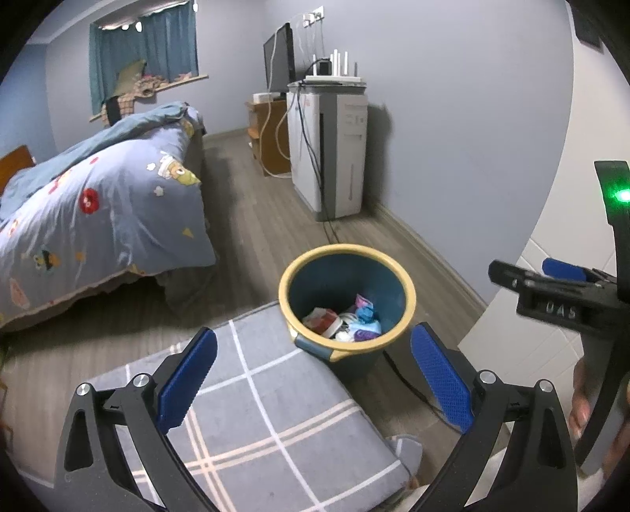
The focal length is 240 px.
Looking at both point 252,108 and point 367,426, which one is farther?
point 252,108

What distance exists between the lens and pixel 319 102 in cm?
74.0

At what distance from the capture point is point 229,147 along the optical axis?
2205 millimetres

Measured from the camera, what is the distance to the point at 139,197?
0.491m

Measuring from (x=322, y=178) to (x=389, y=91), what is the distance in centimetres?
45.6

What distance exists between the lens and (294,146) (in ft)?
3.542

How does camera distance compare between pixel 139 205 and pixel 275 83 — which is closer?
pixel 139 205

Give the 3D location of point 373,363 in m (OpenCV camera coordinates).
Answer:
(0.145, 0.256, 0.553)

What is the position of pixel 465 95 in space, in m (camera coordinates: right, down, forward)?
(0.411, -0.451, 0.452)

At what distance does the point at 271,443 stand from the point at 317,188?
915 mm

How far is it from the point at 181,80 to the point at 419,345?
332.6cm

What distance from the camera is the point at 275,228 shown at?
3.465 ft

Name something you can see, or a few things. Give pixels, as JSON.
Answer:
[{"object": "bed", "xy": [79, 213]}]

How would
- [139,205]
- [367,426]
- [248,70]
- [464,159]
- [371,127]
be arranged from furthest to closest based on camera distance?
1. [248,70]
2. [371,127]
3. [464,159]
4. [139,205]
5. [367,426]

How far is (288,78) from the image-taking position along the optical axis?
1045 millimetres

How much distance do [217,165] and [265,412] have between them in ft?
6.277

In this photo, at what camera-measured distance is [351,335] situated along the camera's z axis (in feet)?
1.812

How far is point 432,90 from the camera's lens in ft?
1.799
